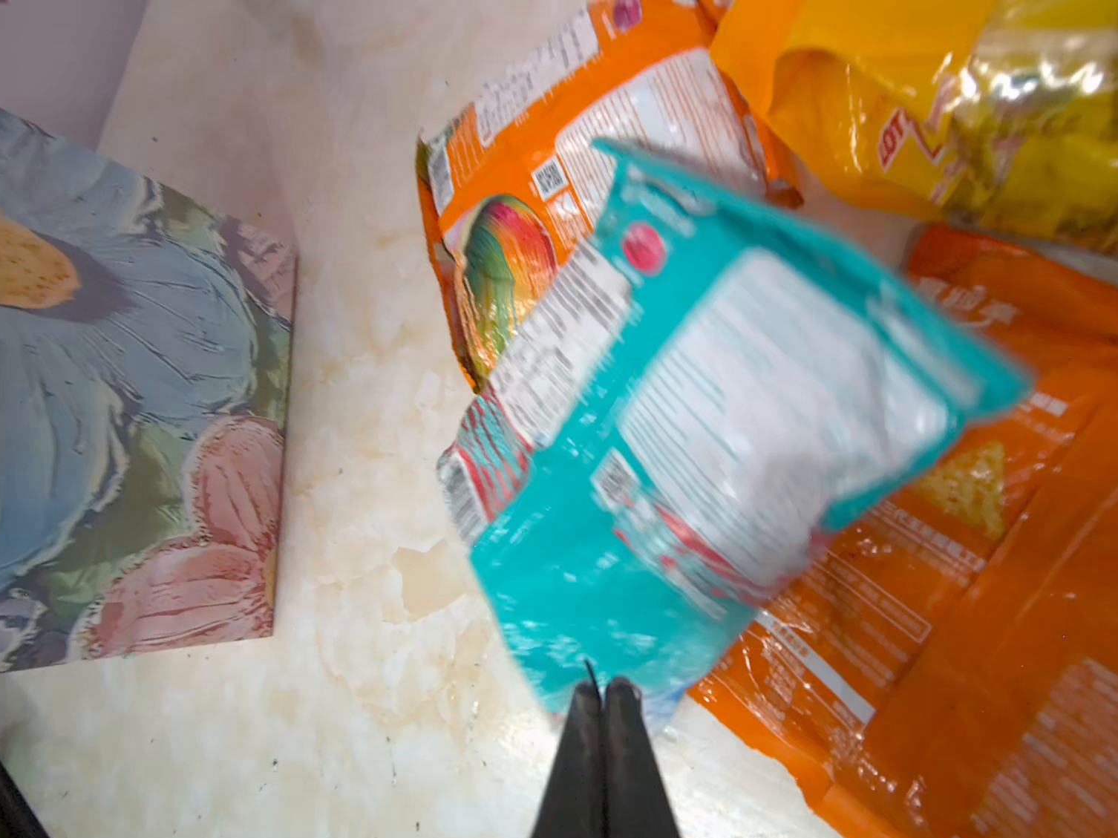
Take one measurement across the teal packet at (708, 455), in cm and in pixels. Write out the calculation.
Physical size ≈ 10.1 cm
Edge pixels: (554, 282), (806, 564)
Apparent size = √((806 - 554)² + (564 - 282)²) = 378 px
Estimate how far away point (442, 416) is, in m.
0.227
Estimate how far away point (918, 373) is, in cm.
10.3
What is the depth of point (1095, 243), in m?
0.116
